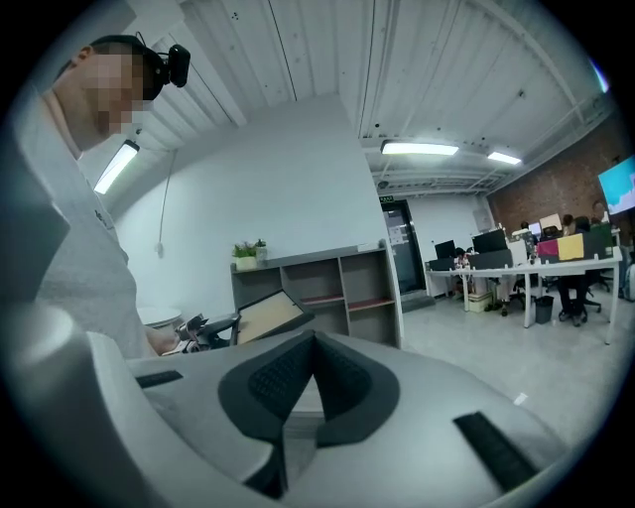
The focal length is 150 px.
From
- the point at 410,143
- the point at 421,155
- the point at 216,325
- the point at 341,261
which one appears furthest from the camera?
the point at 421,155

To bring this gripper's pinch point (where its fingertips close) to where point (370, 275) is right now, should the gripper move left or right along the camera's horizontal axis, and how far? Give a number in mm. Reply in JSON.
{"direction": "right", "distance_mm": 303}

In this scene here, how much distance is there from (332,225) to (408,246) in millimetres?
3125

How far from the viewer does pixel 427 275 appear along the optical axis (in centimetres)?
306.5

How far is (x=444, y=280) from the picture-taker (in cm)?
299.8

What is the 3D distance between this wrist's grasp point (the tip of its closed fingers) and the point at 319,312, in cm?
76.5

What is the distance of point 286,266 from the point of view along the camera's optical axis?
32.15 inches

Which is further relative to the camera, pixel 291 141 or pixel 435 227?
pixel 435 227

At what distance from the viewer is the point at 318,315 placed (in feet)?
2.679

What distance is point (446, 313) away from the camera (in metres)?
2.129

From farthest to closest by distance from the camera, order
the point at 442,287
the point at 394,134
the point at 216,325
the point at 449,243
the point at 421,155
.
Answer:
the point at 442,287 > the point at 449,243 > the point at 421,155 > the point at 394,134 > the point at 216,325

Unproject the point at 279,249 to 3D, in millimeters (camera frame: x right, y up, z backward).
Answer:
(-243, 24, -895)

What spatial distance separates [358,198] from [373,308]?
66.6 centimetres

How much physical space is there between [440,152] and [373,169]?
1090 millimetres

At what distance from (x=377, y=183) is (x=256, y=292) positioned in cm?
261.1

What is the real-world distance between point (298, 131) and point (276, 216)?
2.490 ft

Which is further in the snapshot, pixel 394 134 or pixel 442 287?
pixel 442 287

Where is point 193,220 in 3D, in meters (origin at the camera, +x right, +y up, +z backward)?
(-1.006, 0.263, -0.984)

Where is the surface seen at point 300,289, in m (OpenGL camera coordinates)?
(-0.111, -0.209, -0.855)

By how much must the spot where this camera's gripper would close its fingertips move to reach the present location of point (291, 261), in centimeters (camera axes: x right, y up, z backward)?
(-14.4, 1.0, -69.0)

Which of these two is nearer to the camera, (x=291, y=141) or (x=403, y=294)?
(x=291, y=141)

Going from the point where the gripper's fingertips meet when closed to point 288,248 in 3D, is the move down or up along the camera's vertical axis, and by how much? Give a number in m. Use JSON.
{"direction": "up", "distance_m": 0.082}

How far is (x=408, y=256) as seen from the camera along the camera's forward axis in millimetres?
3239

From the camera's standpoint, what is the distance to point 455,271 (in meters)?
2.095

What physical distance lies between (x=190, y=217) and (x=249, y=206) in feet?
1.890

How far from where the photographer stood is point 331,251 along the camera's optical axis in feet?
2.773

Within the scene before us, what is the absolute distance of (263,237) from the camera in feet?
2.992
